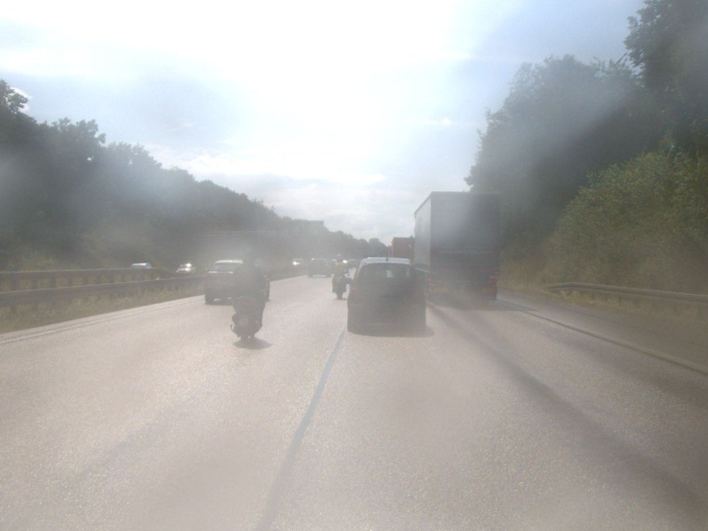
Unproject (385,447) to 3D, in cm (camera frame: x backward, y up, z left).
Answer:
(-767, -143, -26)

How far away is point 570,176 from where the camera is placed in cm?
6590

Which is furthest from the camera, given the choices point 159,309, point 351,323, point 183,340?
point 159,309

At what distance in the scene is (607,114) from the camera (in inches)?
2657

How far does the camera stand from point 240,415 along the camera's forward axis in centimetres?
911

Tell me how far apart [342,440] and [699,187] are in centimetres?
3154

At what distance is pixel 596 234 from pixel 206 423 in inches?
1576

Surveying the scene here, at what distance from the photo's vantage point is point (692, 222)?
112 feet

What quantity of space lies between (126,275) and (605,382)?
73.9 feet

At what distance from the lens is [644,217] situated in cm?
4087

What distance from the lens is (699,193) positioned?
35.7 m

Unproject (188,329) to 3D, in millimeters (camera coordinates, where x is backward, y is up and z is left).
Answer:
(-20263, -1334, 3573)

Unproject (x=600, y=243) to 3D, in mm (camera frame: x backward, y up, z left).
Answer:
(-42549, 987, -11365)

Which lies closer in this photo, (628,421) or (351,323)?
(628,421)

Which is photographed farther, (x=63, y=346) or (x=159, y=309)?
(x=159, y=309)

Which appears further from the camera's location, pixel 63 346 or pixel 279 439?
pixel 63 346

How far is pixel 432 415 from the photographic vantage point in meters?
9.35

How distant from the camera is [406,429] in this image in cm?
842

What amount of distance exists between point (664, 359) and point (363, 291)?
23.3ft

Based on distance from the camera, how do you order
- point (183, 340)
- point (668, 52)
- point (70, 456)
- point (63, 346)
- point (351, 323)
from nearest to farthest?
point (70, 456) → point (63, 346) → point (183, 340) → point (351, 323) → point (668, 52)

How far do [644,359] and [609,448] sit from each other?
766 cm

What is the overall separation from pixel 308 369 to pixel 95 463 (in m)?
6.11

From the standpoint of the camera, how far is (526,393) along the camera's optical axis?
36.0ft
